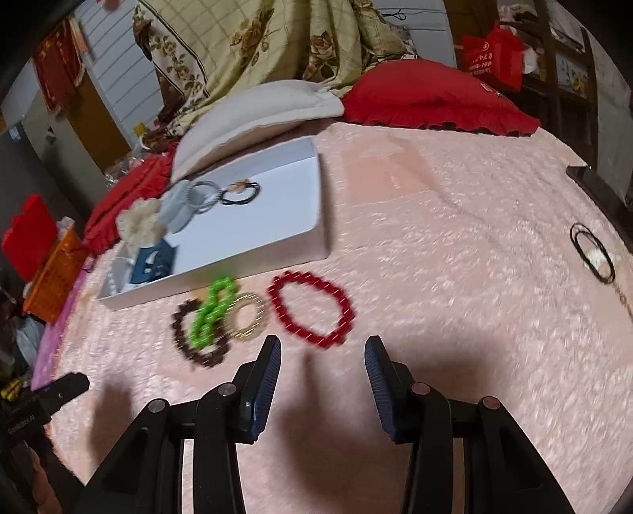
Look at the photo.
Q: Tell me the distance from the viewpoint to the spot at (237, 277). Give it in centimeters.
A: 21.4 cm
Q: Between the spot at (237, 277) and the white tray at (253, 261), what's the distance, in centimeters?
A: 2.8 cm
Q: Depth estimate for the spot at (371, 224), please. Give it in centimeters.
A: 20.7 cm
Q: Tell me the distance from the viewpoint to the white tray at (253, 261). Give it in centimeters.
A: 19.8 cm
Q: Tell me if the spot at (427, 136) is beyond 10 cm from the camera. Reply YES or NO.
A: YES
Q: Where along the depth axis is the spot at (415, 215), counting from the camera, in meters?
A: 0.198 m
